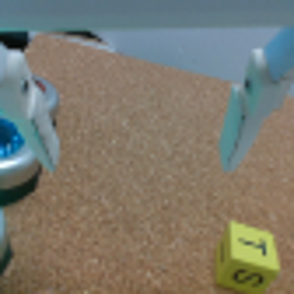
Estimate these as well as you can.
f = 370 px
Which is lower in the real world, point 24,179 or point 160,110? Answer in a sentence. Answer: Of point 24,179 and point 160,110, point 160,110 is lower.
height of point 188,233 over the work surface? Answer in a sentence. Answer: Point 188,233 is 0.0 centimeters above the work surface.
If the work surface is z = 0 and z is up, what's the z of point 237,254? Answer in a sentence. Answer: Point 237,254 is 3.0 centimeters above the work surface.
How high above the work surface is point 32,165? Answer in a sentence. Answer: Measured up from the work surface, point 32,165 is at 3.1 centimeters.
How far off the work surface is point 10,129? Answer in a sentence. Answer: Measured up from the work surface, point 10,129 is at 4.5 centimeters.
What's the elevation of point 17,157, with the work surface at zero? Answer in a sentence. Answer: Measured up from the work surface, point 17,157 is at 3.8 centimeters.
